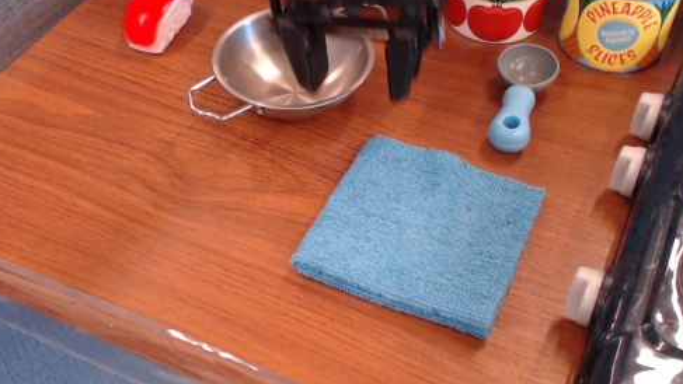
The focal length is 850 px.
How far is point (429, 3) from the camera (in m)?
0.446
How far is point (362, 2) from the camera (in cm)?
45.4
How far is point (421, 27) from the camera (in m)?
0.460
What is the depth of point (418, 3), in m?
0.448
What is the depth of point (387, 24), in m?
0.466
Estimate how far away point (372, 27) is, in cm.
47.1
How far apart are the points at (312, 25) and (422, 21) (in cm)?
6.4
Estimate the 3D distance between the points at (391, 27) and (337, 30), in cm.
3.3
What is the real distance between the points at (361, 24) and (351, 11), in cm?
1.2
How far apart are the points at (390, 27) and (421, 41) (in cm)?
1.9
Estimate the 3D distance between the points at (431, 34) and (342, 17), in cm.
5.1
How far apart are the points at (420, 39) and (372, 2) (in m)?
0.034
